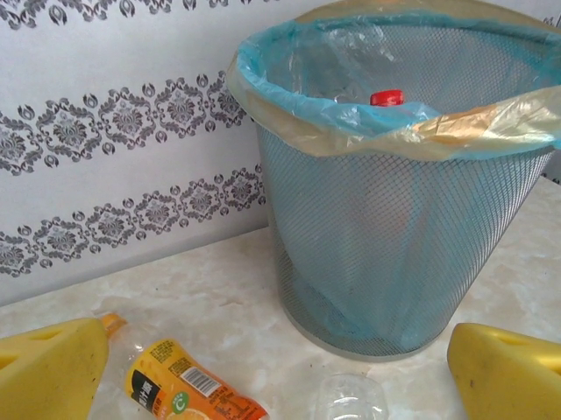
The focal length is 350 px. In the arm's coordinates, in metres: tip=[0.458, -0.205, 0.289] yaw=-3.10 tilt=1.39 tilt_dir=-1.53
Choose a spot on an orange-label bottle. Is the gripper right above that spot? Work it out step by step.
Orange-label bottle: at (188, 388)
Spot straight below the gripper: below the picture
Error right in the picture ≈ -0.077 m
Error up in the picture ≈ 0.089 m
Picture right, in the arm's axes = (cos(yaw), sin(yaw)) = (cos(-3.10), sin(-3.10)) = (-0.999, -0.042)
Picture up, in the arm's axes = (-sin(yaw), cos(yaw)) = (0.042, -0.999)
Move = error right · picture right + error up · picture up = -0.077 · (-0.999, -0.042) + 0.089 · (0.042, -0.999) = (0.081, -0.086) m
Target = tip + move = (0.458, -0.205) + (0.081, -0.086) = (0.539, -0.291) m
Distance to move = √(0.081² + (-0.086)²) = 0.118 m
Lined up (within 0.02 m)? 0.118 ≥ 0.02, so no
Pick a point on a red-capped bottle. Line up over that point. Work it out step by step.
Red-capped bottle: at (387, 99)
Spot straight below the gripper: below the picture
Error right in the picture ≈ 0.103 m
Error up in the picture ≈ 0.271 m
Picture right, in the arm's axes = (cos(yaw), sin(yaw)) = (cos(-3.10), sin(-3.10)) = (-0.999, -0.042)
Picture up, in the arm's axes = (-sin(yaw), cos(yaw)) = (0.042, -0.999)
Move = error right · picture right + error up · picture up = 0.103 · (-0.999, -0.042) + 0.271 · (0.042, -0.999) = (-0.092, -0.275) m
Target = tip + move = (0.458, -0.205) + (-0.092, -0.275) = (0.366, -0.480) m
Distance to move = √((-0.092)² + (-0.275)²) = 0.290 m
Lined up before the move (within 0.02 m)? 0.290 ≥ 0.02, so no
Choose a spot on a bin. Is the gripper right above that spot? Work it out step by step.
Bin: at (395, 245)
Spot straight below the gripper: below the picture
Error right in the picture ≈ 0.087 m
Error up in the picture ≈ 0.136 m
Picture right, in the arm's axes = (cos(yaw), sin(yaw)) = (cos(-3.10), sin(-3.10)) = (-0.999, -0.042)
Picture up, in the arm's axes = (-sin(yaw), cos(yaw)) = (0.042, -0.999)
Move = error right · picture right + error up · picture up = 0.087 · (-0.999, -0.042) + 0.136 · (0.042, -0.999) = (-0.081, -0.140) m
Target = tip + move = (0.458, -0.205) + (-0.081, -0.140) = (0.377, -0.345) m
Distance to move = √((-0.081)² + (-0.140)²) = 0.162 m
Lined up (within 0.02 m)? 0.162 ≥ 0.02, so no
